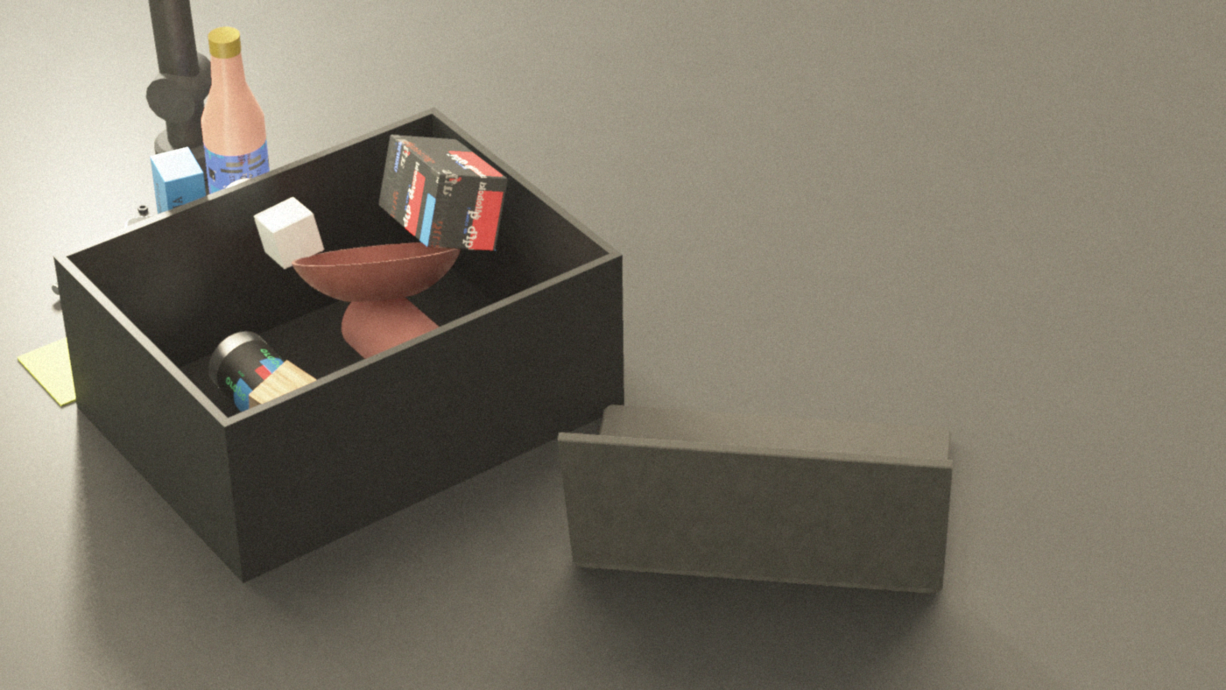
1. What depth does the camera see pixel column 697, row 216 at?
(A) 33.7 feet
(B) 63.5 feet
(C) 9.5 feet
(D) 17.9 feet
C
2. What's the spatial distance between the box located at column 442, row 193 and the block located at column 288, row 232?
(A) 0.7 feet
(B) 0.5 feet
B
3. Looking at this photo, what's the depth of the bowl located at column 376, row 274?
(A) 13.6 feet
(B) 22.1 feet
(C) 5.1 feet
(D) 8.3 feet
D
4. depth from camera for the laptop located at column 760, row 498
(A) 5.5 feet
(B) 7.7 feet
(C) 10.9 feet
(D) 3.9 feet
B
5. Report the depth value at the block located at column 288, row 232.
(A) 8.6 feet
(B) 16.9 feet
A
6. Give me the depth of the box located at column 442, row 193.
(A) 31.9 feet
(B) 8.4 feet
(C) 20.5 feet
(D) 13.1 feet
B
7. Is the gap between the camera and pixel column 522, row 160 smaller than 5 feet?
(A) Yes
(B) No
B
